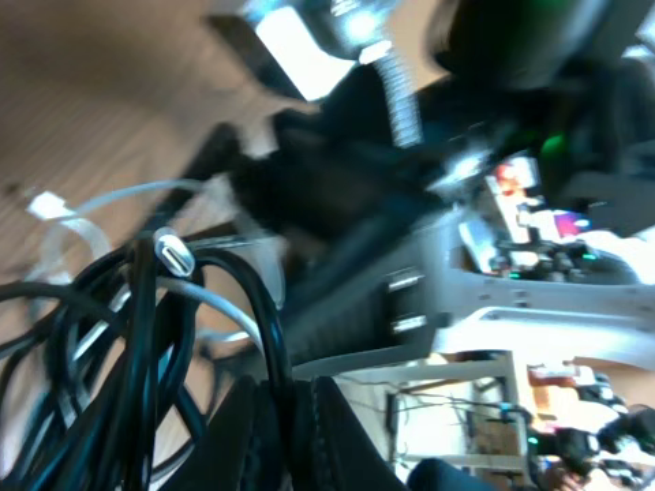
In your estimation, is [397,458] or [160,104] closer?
[160,104]

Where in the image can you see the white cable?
[97,232]

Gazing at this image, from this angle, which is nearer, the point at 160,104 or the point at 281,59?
the point at 281,59

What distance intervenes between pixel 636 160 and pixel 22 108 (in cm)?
34.9

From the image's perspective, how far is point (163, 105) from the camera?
396 millimetres

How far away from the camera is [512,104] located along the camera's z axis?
201 millimetres

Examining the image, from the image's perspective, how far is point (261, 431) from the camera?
7.2cm

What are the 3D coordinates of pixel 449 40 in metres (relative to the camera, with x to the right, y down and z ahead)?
(0.050, -0.085, 0.187)

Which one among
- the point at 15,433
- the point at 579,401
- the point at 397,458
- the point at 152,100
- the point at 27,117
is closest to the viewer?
the point at 15,433

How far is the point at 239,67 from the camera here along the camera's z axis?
523mm

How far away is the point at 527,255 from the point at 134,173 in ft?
6.176

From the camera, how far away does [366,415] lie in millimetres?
2306

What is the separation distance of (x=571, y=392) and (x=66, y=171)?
6.010 feet

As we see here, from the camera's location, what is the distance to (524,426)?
1361 mm

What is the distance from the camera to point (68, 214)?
292 mm

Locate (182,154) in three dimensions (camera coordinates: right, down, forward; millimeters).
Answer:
(-137, -85, 404)

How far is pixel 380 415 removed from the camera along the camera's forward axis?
2.448m

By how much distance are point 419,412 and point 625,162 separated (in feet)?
9.648
